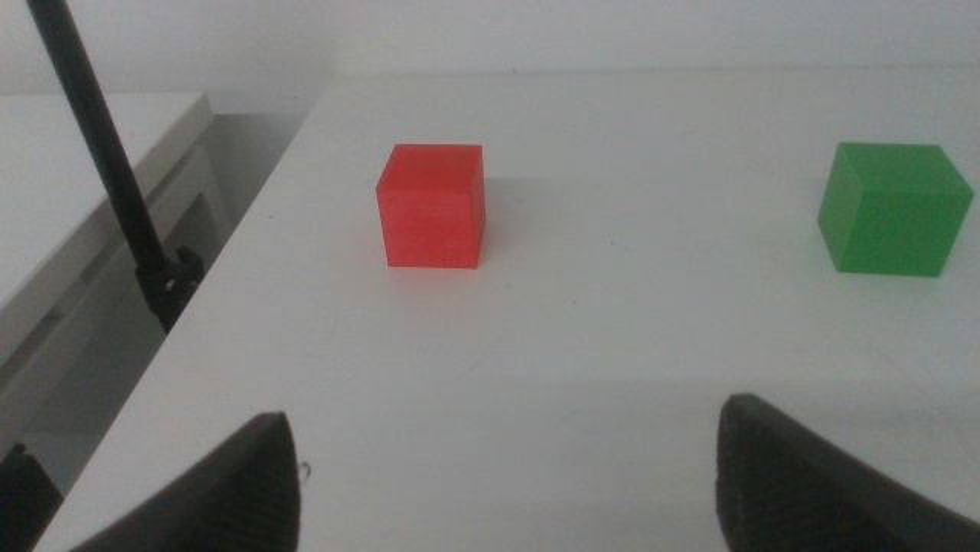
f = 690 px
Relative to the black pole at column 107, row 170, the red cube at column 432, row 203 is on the right in the image.
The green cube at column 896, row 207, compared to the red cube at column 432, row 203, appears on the right side in the image.
